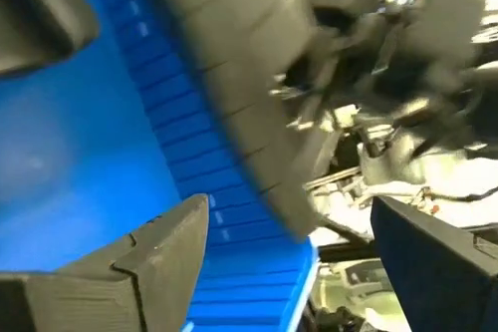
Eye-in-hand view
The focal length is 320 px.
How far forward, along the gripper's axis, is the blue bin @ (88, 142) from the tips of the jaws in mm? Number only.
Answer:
301
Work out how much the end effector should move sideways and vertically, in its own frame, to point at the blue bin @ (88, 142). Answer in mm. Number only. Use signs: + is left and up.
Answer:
246, -71
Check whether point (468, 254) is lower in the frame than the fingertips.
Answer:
yes
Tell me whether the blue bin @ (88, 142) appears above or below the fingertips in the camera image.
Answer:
above
